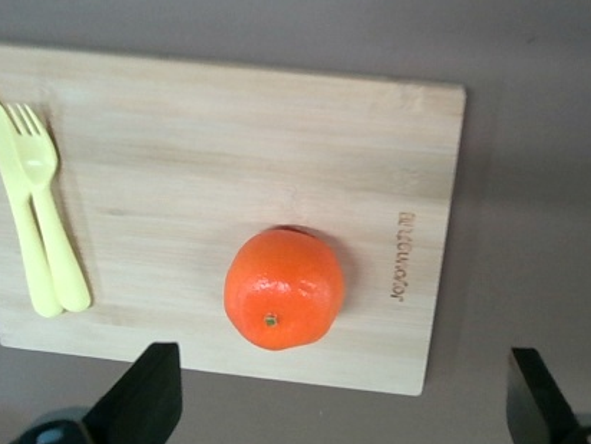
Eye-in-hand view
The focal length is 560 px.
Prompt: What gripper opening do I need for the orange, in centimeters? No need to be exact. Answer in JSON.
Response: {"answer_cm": 7}

